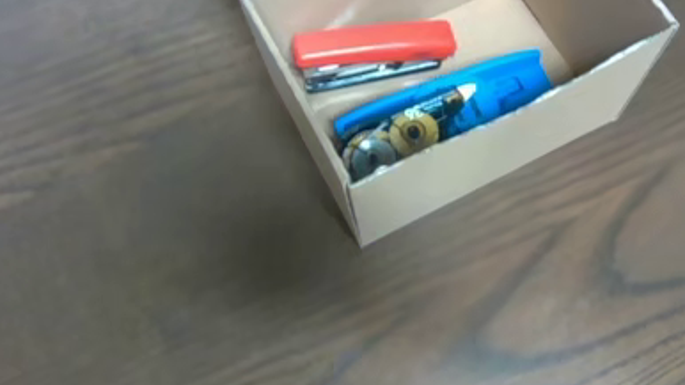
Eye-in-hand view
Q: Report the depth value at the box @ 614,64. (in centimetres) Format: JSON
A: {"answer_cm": 28}
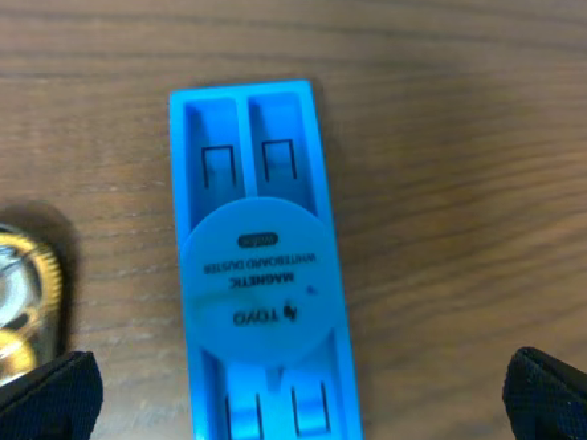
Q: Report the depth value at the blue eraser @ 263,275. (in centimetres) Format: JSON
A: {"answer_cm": 14}
